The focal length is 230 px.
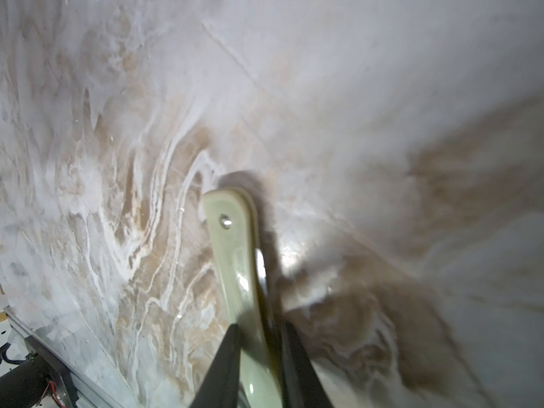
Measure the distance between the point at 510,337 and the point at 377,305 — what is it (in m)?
0.029

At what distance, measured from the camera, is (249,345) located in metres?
0.098

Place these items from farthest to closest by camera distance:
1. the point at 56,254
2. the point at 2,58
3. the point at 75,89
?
the point at 56,254, the point at 2,58, the point at 75,89

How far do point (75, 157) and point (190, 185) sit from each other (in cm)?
11.5

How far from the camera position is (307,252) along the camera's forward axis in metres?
0.083

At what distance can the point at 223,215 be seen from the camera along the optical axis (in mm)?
90

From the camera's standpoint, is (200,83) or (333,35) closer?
(333,35)

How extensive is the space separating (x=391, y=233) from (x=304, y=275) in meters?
0.033

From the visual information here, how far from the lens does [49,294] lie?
282mm

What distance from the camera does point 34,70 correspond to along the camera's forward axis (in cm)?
15.6

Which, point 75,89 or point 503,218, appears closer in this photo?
point 503,218

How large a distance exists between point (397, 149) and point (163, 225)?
0.111 meters

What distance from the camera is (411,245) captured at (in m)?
0.066

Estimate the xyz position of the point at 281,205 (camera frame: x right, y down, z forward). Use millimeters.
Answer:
(3, 0, 83)

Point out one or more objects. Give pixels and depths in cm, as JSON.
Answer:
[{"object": "sage green fruit knife", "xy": [237, 256], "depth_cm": 9.0}]

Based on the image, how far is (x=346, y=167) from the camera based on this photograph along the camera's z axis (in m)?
0.069

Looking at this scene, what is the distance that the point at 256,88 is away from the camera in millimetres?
78

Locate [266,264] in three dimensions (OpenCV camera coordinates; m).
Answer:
(-0.003, 0.022, 0.092)
